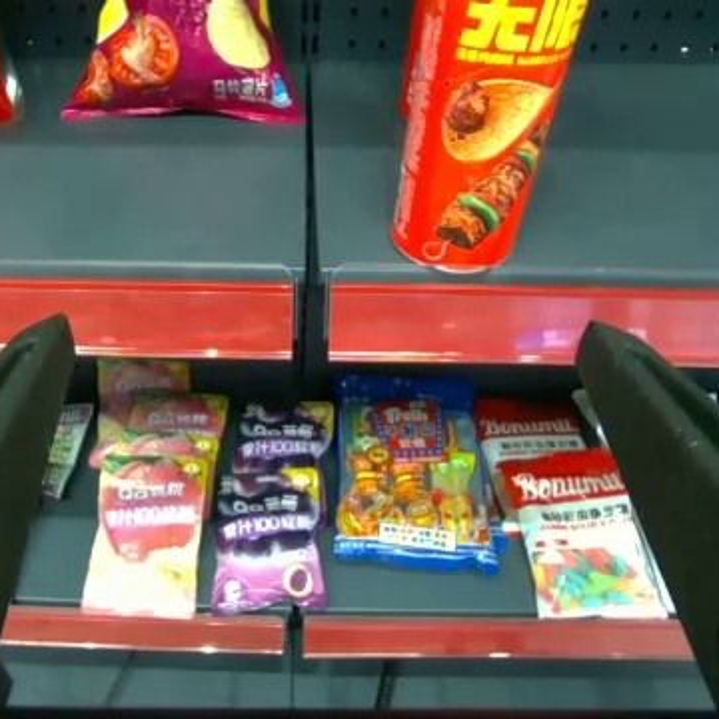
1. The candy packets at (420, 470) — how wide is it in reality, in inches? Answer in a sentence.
Width-wise, the candy packets at (420, 470) comes in at 6.0in.
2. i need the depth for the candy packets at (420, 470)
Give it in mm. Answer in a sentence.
Relative to the camera, the candy packets at (420, 470) sits at a depth of 689mm.
